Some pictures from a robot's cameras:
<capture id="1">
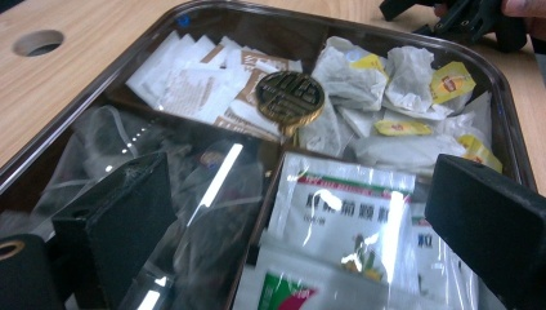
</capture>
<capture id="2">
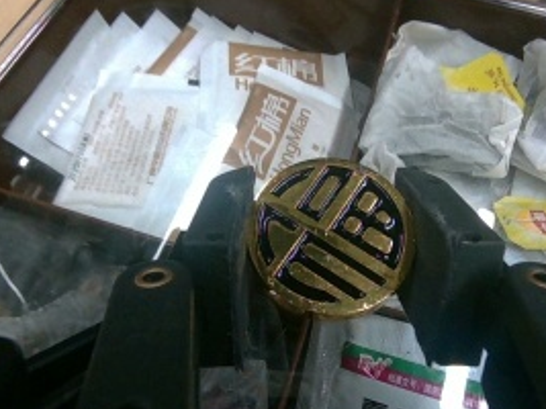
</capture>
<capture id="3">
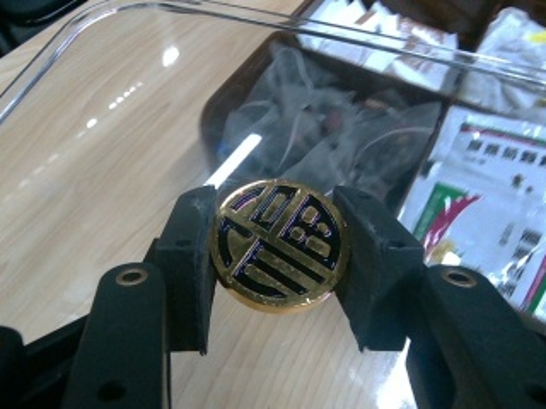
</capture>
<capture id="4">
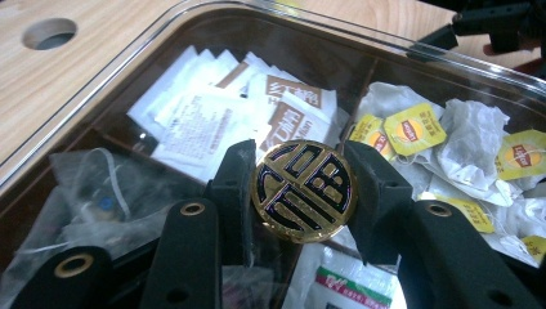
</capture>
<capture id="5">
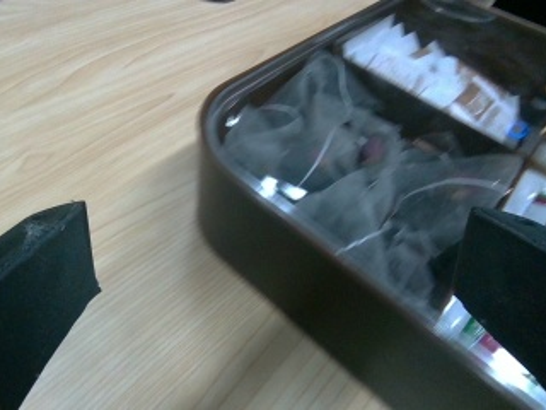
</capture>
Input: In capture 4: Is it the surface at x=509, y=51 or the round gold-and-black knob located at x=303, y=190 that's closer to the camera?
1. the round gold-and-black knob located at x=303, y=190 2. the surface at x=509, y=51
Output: 1
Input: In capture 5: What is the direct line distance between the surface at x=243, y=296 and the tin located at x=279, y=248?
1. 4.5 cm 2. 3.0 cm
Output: 1
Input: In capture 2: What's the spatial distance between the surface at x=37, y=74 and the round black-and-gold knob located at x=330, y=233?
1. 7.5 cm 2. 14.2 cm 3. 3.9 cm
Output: 2
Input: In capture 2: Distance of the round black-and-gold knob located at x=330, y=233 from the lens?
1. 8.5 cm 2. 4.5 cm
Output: 1
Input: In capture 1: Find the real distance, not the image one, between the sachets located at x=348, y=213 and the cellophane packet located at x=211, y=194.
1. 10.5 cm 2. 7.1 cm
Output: 2
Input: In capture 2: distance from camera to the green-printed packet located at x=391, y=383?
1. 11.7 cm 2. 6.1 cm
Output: 1
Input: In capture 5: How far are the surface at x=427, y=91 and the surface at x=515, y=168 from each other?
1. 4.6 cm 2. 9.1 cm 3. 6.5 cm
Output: 2
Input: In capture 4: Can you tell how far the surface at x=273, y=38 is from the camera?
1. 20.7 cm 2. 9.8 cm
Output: 1
